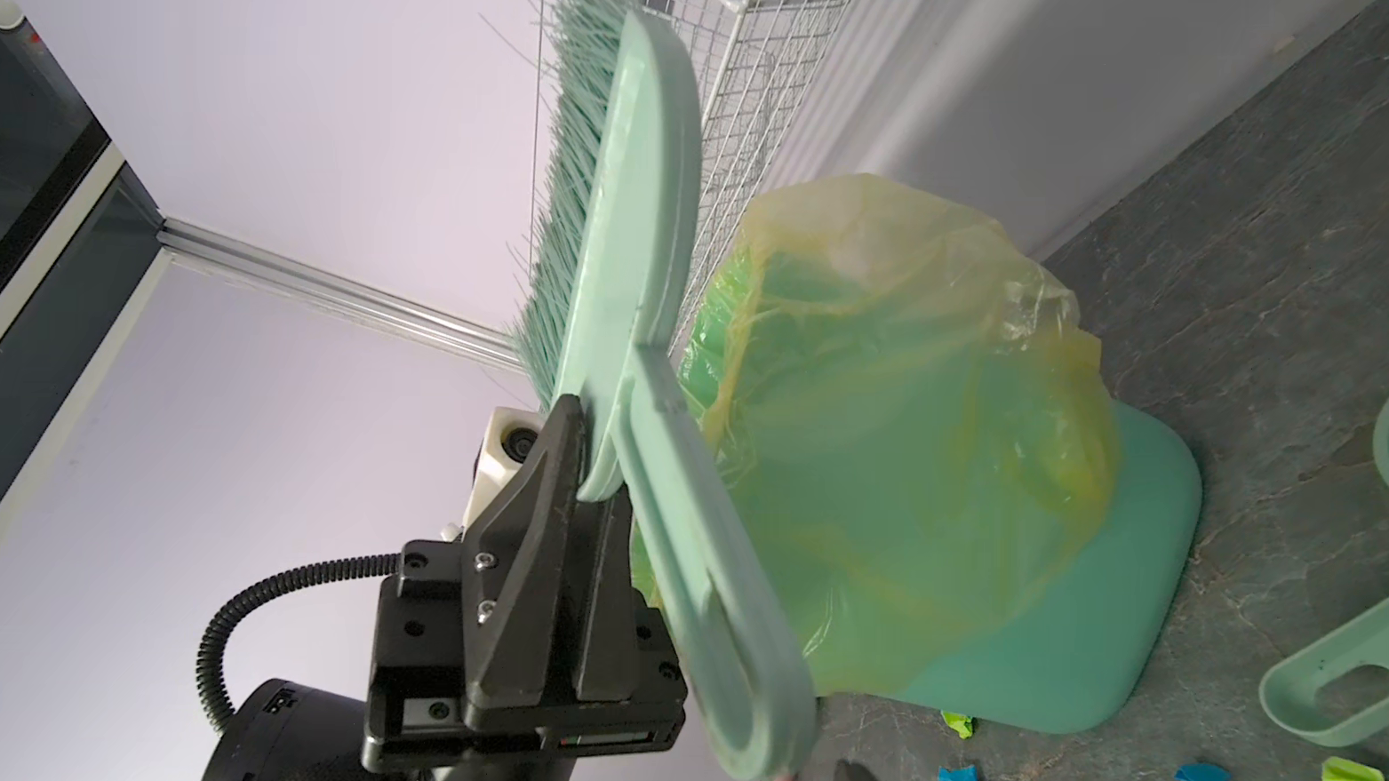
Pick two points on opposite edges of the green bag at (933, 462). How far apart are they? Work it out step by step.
Physical span ≈ 20.6 cm
Opposite edges: (807, 184), (1005, 621)
Span in pixels = sqrt((1005 - 807)^2 + (621 - 184)^2) = 480 px
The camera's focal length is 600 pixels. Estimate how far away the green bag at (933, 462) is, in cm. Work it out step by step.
Depth = focal length * physical span / span in pixels = 600 * 20.6 / 480 = 25.8 cm
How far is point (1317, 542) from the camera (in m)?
0.26
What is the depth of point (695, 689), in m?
0.10
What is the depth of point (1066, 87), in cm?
40.2
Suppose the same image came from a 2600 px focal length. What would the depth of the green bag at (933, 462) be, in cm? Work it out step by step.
Depth = focal length * physical span / span in pixels = 2600 * 20.6 / 480 = 111.6 cm
